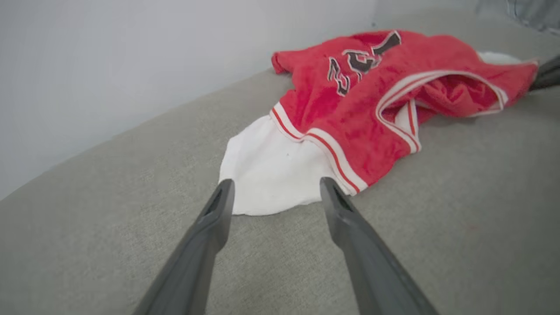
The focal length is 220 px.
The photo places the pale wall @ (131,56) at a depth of 36.5 centimetres.
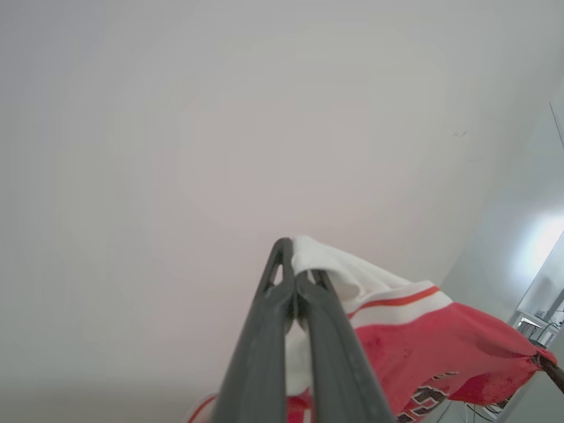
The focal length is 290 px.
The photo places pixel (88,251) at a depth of 23.4 centimetres.
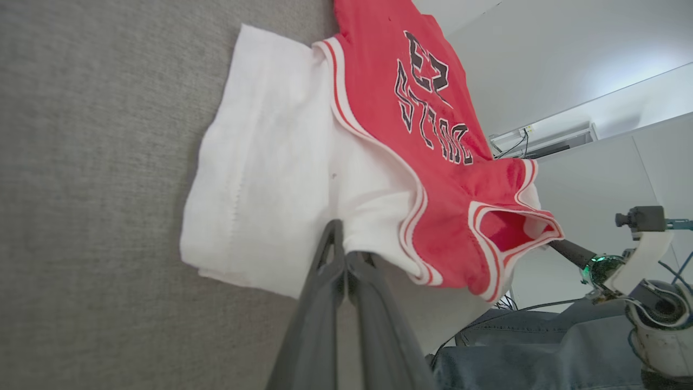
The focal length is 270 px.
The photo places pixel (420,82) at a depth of 27.4 centimetres.
